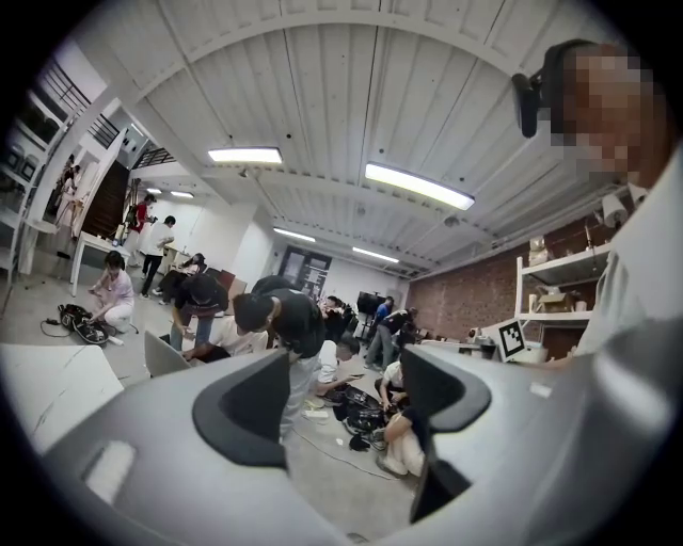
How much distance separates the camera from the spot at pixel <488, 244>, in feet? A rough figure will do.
7
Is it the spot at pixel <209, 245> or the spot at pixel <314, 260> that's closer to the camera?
spot at pixel <209, 245>
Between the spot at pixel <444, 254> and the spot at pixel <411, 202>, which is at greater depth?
spot at pixel <444, 254>
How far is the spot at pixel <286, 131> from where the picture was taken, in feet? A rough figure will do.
5
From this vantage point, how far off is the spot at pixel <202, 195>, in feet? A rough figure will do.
12
